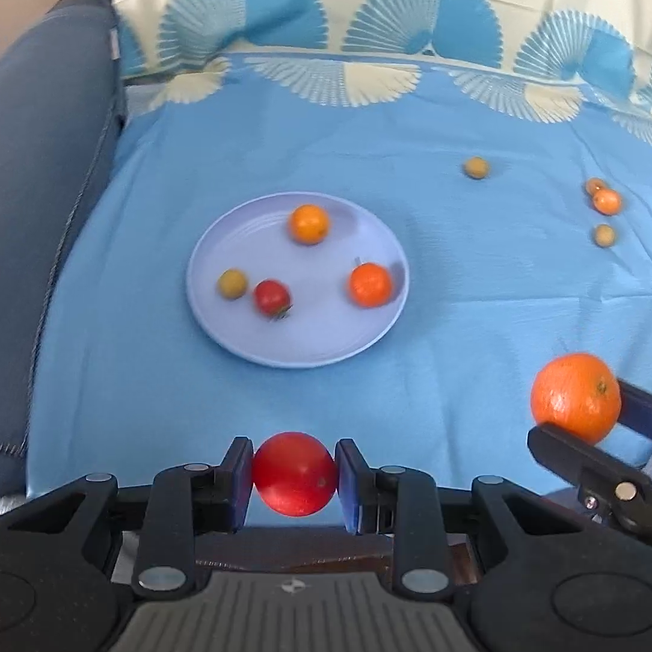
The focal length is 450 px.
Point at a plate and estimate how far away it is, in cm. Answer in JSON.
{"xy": [324, 328], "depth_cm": 38.5}
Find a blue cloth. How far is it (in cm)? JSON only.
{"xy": [631, 293], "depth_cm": 39.5}
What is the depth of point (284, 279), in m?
0.411
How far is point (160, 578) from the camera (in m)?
0.060
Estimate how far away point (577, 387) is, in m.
0.146
